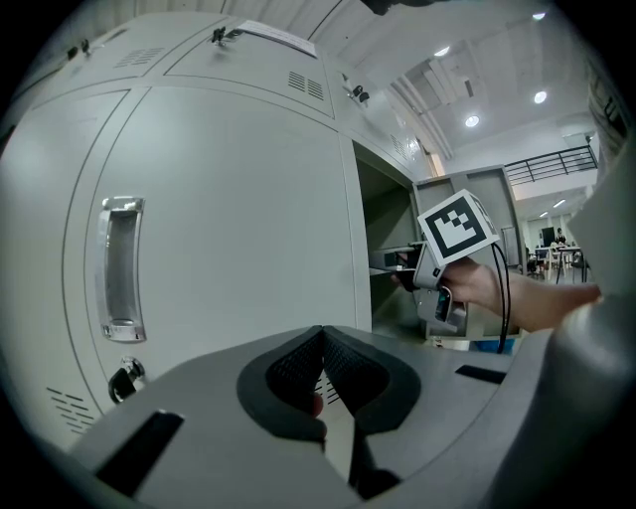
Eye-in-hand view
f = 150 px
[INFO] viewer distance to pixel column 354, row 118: 22 centimeters.
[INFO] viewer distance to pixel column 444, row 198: 30 centimeters.
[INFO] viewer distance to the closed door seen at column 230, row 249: 11 centimeters.
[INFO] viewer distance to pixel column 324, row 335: 10 centimeters.
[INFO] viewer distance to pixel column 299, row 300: 14 centimeters.
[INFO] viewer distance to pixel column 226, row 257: 10 centimeters.
